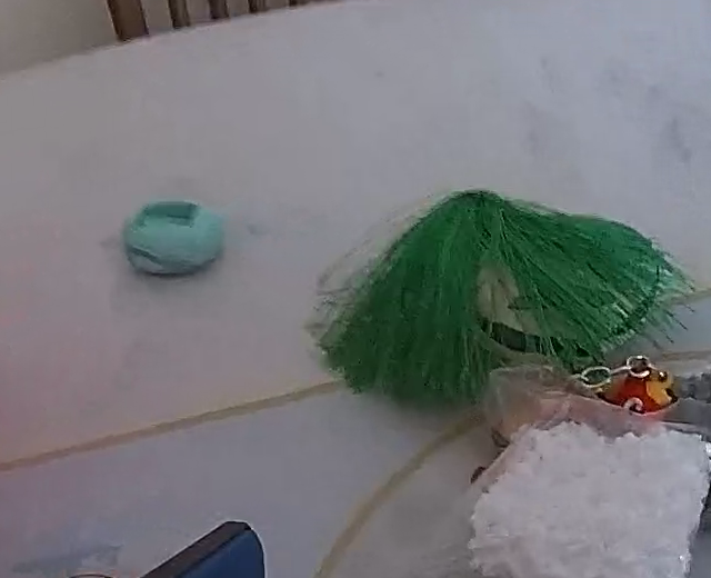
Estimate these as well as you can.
In camera coordinates, the spot at (494, 411) has a depth of twenty-two centimetres.
Measured in 3D, the distance from the spot at (208, 197) to the spot at (320, 252) is seven centimetres.
The distance from the camera to the spot at (387, 203) is thirty-four centimetres.
Looking at the spot at (356, 58) and the spot at (539, 319), the camera sits closer to the spot at (539, 319).
The z-distance from the camera to the spot at (208, 197) is thirty-six centimetres.
